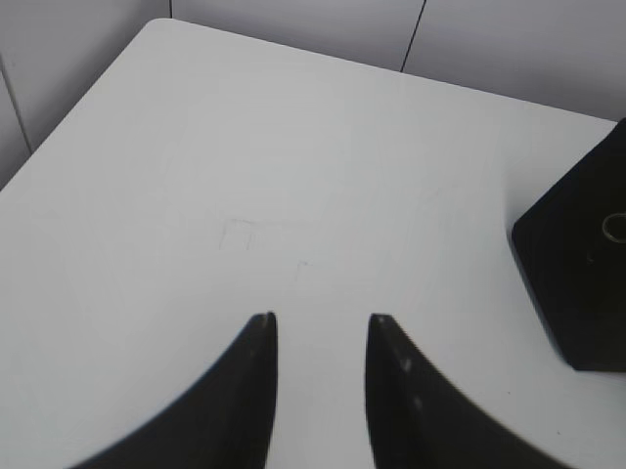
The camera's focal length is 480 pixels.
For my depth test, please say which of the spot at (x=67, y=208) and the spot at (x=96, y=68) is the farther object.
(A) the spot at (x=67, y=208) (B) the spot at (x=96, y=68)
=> (B) the spot at (x=96, y=68)
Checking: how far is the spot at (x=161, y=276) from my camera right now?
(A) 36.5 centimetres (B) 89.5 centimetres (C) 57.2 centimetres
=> (A) 36.5 centimetres
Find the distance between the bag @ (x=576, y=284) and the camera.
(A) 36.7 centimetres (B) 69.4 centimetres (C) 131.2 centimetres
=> (A) 36.7 centimetres
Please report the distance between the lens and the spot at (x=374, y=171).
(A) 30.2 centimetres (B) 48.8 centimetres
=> (B) 48.8 centimetres
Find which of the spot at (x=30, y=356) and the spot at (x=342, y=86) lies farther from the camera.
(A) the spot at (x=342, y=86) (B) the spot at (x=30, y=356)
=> (A) the spot at (x=342, y=86)
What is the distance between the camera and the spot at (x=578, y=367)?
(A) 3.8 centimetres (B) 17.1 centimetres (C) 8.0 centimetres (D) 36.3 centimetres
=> (D) 36.3 centimetres
